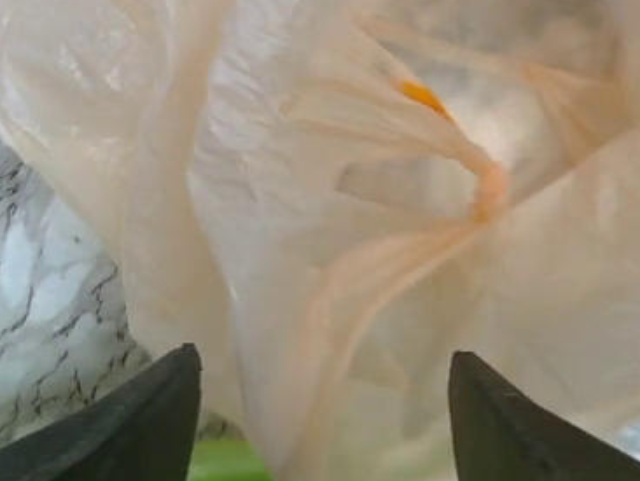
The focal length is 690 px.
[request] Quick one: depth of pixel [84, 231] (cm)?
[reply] About 26.3 centimetres.
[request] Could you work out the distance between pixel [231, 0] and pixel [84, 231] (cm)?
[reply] About 11.9 centimetres.
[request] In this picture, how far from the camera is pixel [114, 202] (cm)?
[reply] About 21.4 centimetres.
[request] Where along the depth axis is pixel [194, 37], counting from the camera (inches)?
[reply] About 7.3 inches.
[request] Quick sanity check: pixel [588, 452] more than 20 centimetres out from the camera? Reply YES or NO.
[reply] NO.
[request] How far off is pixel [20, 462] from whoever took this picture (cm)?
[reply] About 8.5 centimetres.
